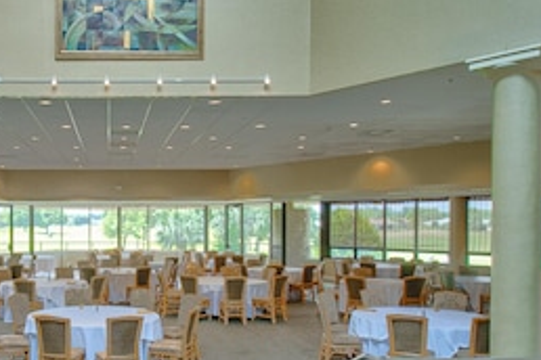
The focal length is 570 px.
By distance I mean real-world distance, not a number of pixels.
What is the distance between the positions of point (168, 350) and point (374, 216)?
12.6 m

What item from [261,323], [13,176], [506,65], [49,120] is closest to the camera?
[506,65]

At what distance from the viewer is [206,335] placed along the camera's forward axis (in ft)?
33.4

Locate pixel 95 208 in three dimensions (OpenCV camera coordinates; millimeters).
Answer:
(-6774, 1082, 21114)

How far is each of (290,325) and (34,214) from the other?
12651mm

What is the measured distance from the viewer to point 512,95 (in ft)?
21.6

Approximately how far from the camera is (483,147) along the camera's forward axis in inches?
546

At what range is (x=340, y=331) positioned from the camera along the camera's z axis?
9.78m

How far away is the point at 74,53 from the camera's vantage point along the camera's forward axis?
276 inches

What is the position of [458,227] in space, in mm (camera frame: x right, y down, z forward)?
(4732, 1345, 16793)

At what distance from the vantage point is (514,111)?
6.59 metres

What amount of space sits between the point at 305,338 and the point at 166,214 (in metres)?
12.9

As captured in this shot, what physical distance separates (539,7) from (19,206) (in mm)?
17885

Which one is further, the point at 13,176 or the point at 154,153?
the point at 13,176

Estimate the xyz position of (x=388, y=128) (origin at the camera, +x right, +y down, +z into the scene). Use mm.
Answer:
(2033, -902, 11582)

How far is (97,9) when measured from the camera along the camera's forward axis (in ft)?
23.2

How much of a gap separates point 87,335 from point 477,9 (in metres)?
5.50

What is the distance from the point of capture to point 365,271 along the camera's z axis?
46.5ft

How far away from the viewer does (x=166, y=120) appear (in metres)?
9.43

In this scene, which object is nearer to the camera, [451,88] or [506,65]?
[506,65]

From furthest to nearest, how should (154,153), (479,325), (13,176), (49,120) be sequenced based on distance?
(13,176), (154,153), (49,120), (479,325)

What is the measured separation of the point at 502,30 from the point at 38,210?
17.9m

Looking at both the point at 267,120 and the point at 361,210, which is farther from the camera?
the point at 361,210
